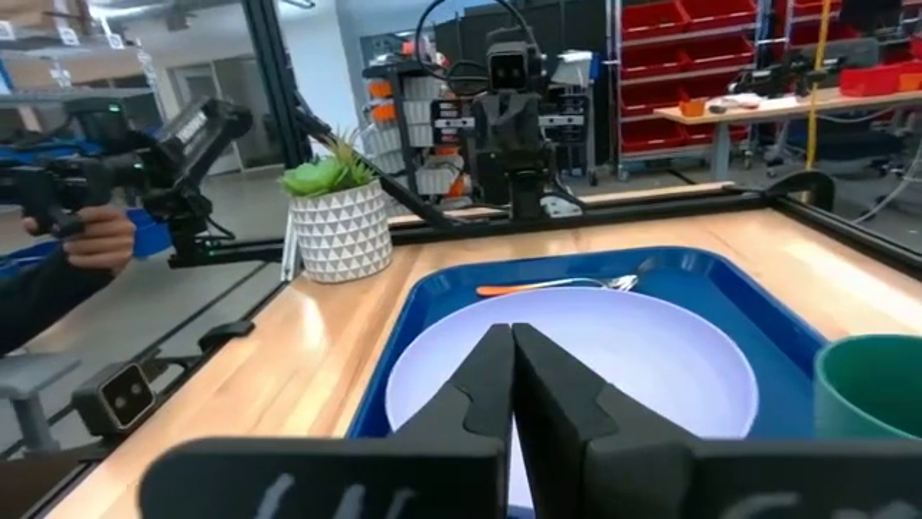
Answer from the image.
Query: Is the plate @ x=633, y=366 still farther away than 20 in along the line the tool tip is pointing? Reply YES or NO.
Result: NO
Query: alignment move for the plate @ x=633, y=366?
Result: Relative to where the gripper currently aims, the plate @ x=633, y=366 lies 4.8 in right and 5.9 in down.
